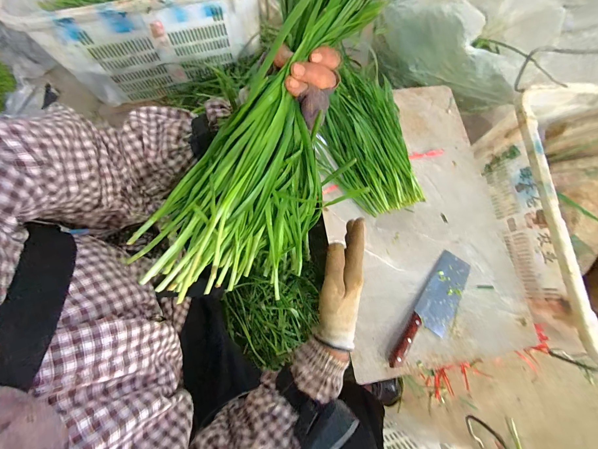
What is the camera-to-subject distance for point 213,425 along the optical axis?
0.937ft

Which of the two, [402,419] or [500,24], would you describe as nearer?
[402,419]

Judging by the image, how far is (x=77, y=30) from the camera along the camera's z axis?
0.665 meters

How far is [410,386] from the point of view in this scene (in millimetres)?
806

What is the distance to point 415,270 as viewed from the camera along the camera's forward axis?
0.584 m

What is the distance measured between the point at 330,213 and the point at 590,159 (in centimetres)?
77.1

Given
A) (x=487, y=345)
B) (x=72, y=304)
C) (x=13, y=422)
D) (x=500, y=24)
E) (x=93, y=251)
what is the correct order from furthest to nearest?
(x=500, y=24) > (x=487, y=345) > (x=93, y=251) > (x=72, y=304) > (x=13, y=422)

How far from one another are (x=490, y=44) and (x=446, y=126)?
14.91 inches

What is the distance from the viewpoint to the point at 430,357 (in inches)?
21.20

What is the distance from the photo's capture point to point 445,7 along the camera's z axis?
2.298 ft

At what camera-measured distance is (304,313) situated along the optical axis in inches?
25.73

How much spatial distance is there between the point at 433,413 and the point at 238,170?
2.987ft

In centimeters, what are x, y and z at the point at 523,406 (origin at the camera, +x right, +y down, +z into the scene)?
(67.3, 54.6, 77.1)

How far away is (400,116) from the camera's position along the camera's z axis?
0.664 metres

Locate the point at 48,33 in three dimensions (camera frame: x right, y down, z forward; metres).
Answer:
(-0.630, -0.480, 0.651)

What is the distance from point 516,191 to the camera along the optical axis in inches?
27.02

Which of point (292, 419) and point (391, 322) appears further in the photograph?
point (391, 322)

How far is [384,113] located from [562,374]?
1.000 m

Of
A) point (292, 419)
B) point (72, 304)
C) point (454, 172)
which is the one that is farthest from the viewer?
point (454, 172)

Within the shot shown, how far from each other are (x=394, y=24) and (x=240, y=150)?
85.5cm

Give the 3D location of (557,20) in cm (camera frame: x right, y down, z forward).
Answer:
(71.1, -55.9, 70.6)

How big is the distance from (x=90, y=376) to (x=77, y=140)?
0.221 m
